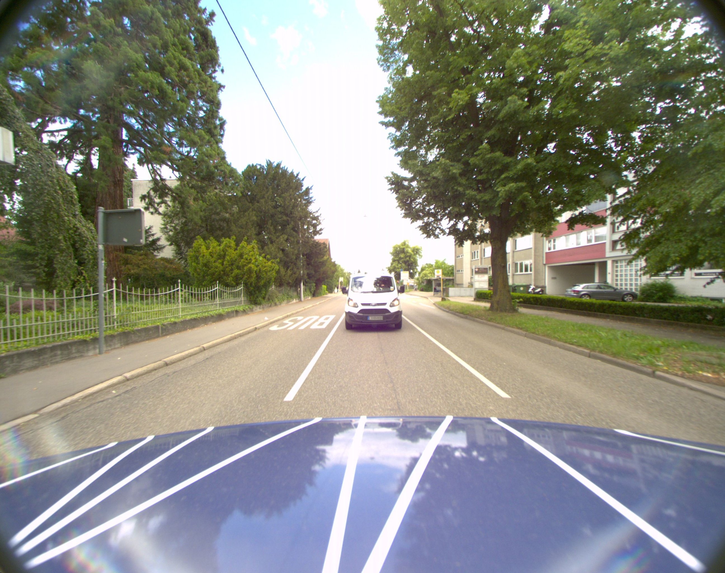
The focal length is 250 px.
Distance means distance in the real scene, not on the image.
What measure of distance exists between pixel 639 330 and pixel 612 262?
776 inches

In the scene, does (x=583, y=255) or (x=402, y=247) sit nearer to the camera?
(x=583, y=255)

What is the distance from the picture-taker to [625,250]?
9785 mm

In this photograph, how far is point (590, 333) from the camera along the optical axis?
7.15 metres

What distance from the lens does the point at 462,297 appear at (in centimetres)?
2788

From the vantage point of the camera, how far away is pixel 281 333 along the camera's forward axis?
31.0 ft

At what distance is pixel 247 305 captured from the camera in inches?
535

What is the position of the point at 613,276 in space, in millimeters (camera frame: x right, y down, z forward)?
(22219, -1132, 22690)

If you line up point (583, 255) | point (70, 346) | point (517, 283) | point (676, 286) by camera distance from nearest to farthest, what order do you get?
point (70, 346), point (676, 286), point (583, 255), point (517, 283)

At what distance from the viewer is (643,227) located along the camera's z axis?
8967mm

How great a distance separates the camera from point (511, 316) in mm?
10532

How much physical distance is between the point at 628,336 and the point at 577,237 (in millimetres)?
25125

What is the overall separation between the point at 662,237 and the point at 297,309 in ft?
54.9

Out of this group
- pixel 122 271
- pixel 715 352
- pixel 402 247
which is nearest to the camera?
pixel 715 352

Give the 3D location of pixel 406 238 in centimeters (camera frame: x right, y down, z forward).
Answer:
(1213, -1444, 7264)

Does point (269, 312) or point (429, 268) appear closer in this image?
point (269, 312)

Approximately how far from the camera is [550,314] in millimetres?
12795

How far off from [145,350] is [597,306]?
16.4 meters

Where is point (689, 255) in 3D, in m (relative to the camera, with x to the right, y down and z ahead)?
(9.29, -0.98, 7.27)

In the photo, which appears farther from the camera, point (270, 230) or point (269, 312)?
point (270, 230)

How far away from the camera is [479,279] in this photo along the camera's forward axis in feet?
74.4

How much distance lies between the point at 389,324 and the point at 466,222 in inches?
338

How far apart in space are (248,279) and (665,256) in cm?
1540
